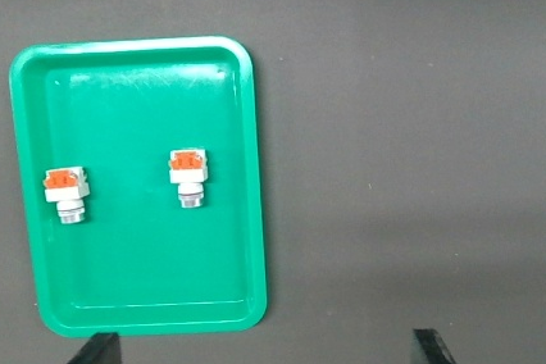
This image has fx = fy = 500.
Quick check: the green tray wider than 700 mm? Answer yes or no.
No
